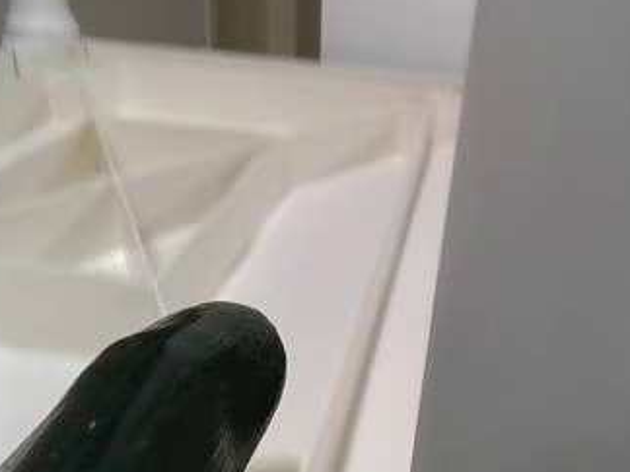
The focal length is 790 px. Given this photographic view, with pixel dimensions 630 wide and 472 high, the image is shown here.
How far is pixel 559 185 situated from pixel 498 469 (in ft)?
0.082

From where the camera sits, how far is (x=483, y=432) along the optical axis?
6.5cm

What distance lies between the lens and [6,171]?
0.412m

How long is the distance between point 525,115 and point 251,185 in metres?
0.327

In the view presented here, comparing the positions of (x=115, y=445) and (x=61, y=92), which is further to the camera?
(x=61, y=92)

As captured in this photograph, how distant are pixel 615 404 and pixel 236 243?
296 millimetres

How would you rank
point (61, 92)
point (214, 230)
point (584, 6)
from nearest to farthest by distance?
point (584, 6)
point (214, 230)
point (61, 92)

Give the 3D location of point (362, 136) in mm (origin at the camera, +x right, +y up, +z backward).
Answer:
(28, 56, -447)

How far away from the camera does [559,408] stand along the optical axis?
0.061m

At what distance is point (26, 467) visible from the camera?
0.067m

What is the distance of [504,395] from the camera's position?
0.209 feet

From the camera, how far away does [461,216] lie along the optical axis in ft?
0.213

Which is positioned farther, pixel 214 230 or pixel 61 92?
pixel 61 92

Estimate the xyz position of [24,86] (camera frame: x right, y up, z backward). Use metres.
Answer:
(-0.177, 0.093, -0.519)

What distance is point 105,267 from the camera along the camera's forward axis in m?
0.326

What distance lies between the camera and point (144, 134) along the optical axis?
1.385 ft

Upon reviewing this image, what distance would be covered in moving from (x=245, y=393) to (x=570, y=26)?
55mm

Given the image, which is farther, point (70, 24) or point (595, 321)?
point (70, 24)

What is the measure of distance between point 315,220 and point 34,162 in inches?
5.70

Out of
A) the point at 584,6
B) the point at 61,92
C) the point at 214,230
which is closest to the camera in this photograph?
the point at 584,6

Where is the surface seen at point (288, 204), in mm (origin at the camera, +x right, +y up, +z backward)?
(-12, 15, -398)

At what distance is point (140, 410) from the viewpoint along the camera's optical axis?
0.233ft

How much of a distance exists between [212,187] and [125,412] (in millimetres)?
306
